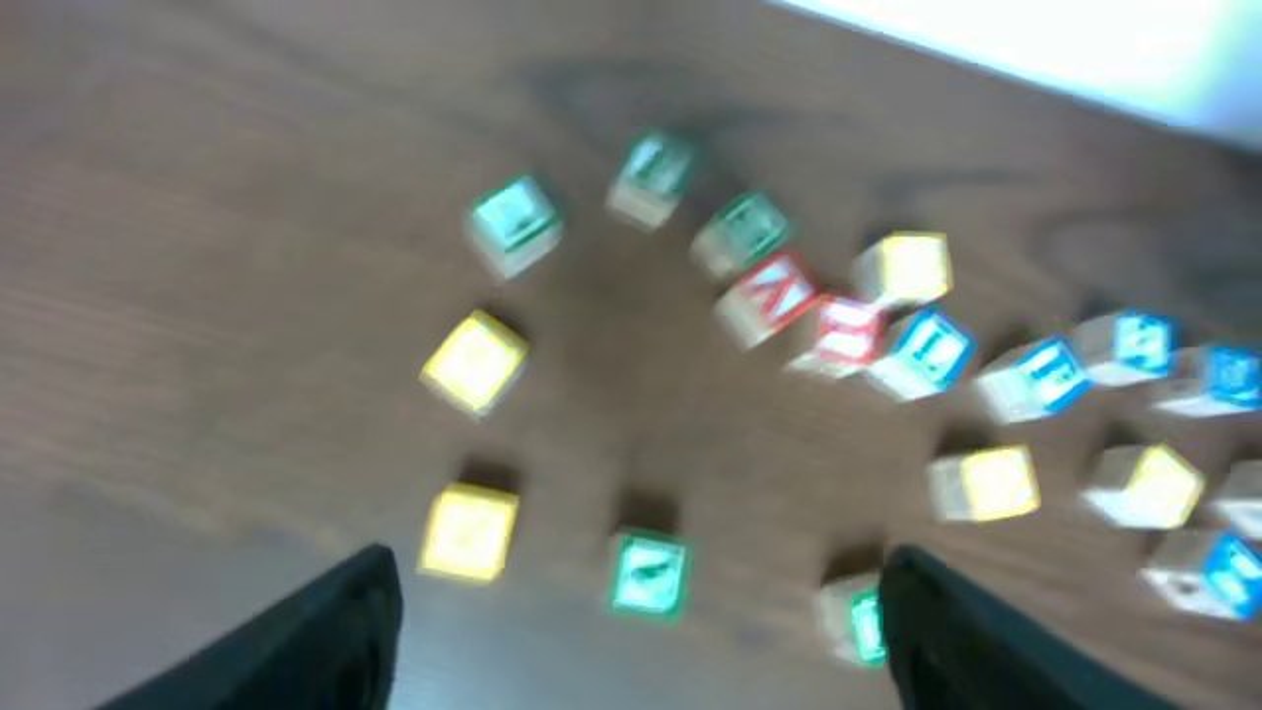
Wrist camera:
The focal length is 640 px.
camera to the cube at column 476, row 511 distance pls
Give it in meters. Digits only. 0.259
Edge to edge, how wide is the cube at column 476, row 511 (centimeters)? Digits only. 3.2
